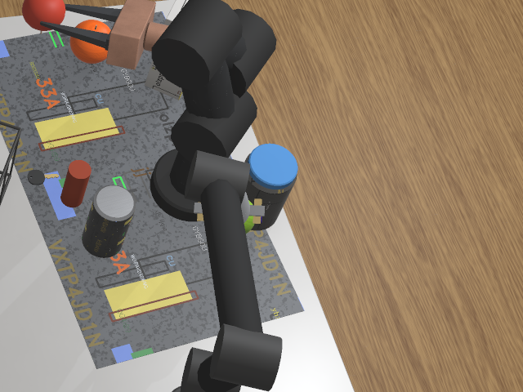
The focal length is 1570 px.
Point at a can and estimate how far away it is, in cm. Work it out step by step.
Location: (108, 221)
Endpoints: (88, 214), (127, 227)
Apparent size = √((127 − 88)² + (227 − 214)²) = 41 px
Physical size ≈ 6.5 cm
Depth = focal length × physical size ÷ apparent size = 1570 × 6.5 ÷ 41 = 248.9 cm
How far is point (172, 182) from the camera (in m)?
2.558
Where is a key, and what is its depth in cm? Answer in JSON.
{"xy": [39, 177], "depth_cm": 254.4}
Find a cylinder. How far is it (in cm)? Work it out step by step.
Location: (75, 183)
Endpoints: (64, 180), (86, 186)
Apparent size = √((86 − 64)² + (186 − 180)²) = 23 px
Physical size ≈ 3.5 cm
Depth = focal length × physical size ÷ apparent size = 1570 × 3.5 ÷ 23 = 238.9 cm
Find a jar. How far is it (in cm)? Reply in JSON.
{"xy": [270, 180], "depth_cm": 248.7}
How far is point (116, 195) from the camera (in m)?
2.420
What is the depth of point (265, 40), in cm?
243.5
